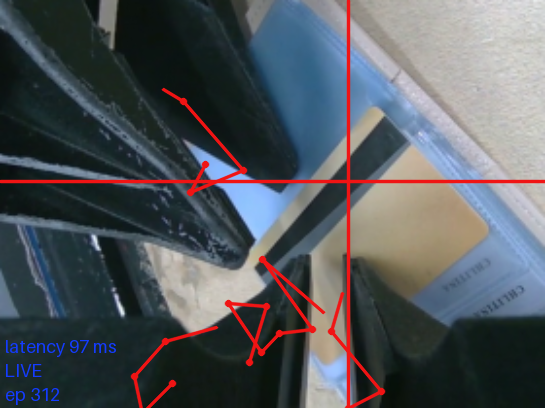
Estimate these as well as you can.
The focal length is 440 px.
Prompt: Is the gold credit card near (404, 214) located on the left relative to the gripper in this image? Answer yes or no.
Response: no

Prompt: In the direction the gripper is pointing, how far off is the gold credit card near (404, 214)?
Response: 0.4 inches

